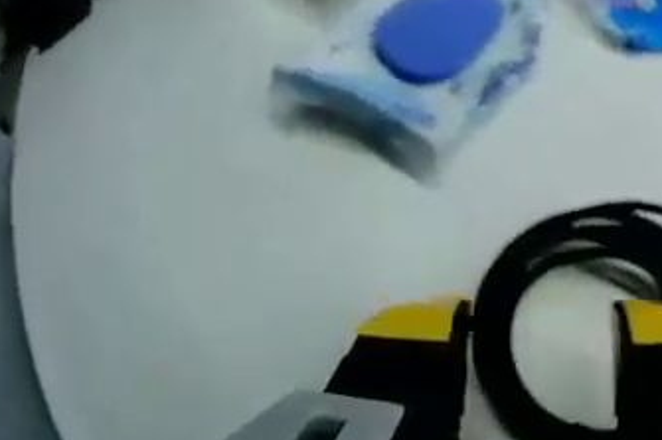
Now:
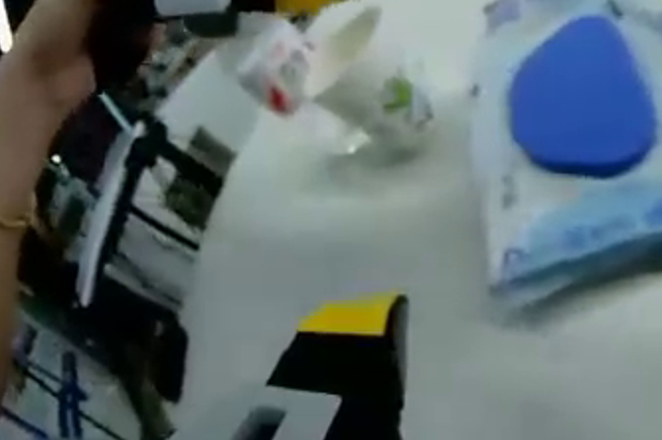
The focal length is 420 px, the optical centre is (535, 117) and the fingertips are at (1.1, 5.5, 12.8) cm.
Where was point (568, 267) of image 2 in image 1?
[324, 92]
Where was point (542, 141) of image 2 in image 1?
[387, 34]
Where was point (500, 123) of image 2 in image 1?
[378, 12]
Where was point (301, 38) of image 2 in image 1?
out of view
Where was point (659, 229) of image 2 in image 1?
[388, 114]
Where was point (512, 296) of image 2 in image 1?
[283, 91]
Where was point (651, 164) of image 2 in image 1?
[428, 90]
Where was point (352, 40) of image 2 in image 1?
out of view
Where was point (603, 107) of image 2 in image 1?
[439, 44]
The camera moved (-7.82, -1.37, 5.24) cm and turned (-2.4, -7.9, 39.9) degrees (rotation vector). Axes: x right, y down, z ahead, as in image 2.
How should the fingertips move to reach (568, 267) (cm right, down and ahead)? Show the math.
Same point in image 1: (324, 92)
Lens distortion: too large to triangulate
Estimated depth ≈ 14.7 cm
Right of the camera ≈ 1.2 cm
Down from the camera ≈ 5.5 cm
From the fingertips = (right, down, depth) - fingertips = (1.2, 5.5, 14.7) - (1.1, 5.5, 12.8) = (0.1, 0.0, 1.9) cm
Between the fingers? no
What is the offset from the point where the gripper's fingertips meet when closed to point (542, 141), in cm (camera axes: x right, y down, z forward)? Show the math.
Same point in image 1: (387, 34)
Lens distortion: too large to triangulate
Estimated depth ≈ 20.6 cm
Right of the camera = (x - centre x) * depth / focal length = (542 - 535) * 20.6 / 420 = 0.3 cm
Down from the camera = (y - centre y) * depth / focal length = (141 - 117) * 20.6 / 420 = 1.2 cm
From the fingertips = (right, down, depth) - fingertips = (0.3, 1.2, 20.6) - (1.1, 5.5, 12.8) = (-0.8, -4.3, 7.8) cm
Between the fingers? no
